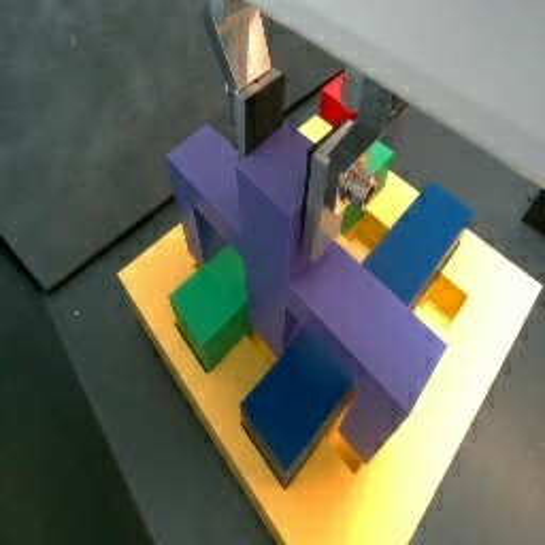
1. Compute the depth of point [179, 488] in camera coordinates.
Around 9.3 inches.
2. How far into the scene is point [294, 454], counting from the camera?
Around 6.5 inches.
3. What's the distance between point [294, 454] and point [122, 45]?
Around 13.2 inches.
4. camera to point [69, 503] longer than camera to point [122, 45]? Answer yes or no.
No.
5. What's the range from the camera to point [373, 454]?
Around 6.8 inches.
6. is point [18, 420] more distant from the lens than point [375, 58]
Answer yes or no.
Yes.
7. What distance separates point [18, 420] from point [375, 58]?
Around 8.4 inches.
